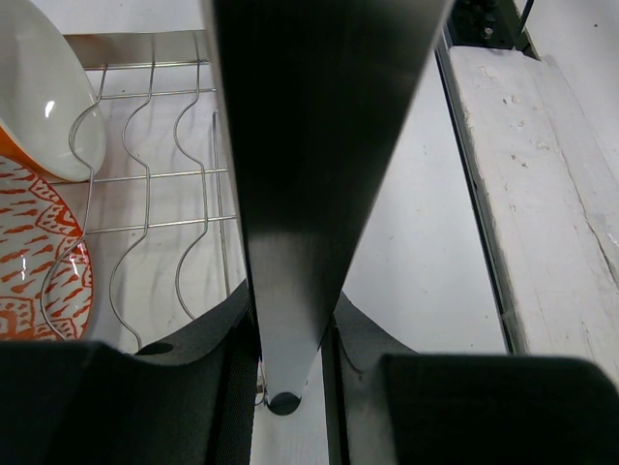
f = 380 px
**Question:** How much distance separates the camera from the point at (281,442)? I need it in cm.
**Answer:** 23.3 centimetres.

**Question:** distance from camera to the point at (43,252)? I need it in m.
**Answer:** 0.230 metres.

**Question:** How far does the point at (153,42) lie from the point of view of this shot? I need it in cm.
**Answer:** 34.4 centimetres.

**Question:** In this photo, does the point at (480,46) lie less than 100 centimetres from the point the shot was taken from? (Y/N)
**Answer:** Y.

